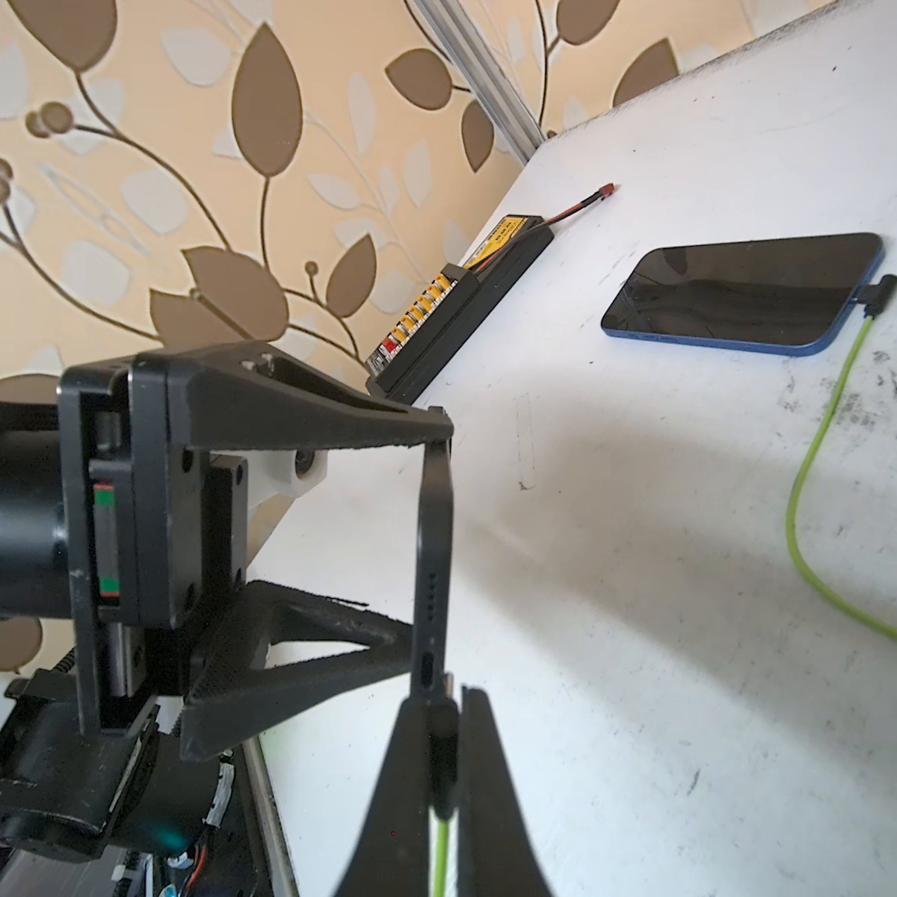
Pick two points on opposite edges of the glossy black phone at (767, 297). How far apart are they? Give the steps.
Physical size ≈ 14.6 cm
Edges: (607, 310), (857, 291)
Size in pixels = sqrt((857 - 607)^2 + (310 - 291)^2) = 251 px
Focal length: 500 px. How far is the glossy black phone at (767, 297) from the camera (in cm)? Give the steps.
Depth = focal length * physical size / size in pixels = 500 * 14.6 / 251 = 29.1 cm
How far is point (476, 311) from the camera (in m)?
0.526
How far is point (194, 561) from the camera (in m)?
0.158
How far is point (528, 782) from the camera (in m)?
0.227
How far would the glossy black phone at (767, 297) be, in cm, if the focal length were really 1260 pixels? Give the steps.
Depth = focal length * physical size / size in pixels = 1260 * 14.6 / 251 = 73.3 cm
